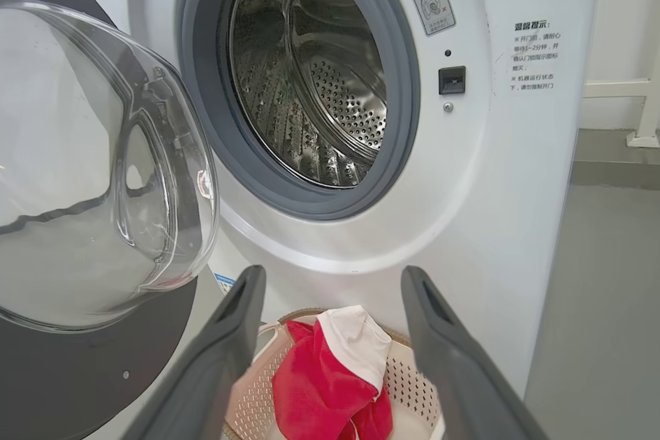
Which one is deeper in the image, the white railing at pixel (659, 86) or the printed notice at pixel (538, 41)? The white railing, by depth.
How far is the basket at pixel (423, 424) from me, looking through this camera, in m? It's about 0.498 m away.
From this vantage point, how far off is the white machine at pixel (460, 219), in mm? I'd estimate 355 mm.
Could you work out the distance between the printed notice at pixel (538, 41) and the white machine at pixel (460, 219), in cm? I get 17.1 cm.
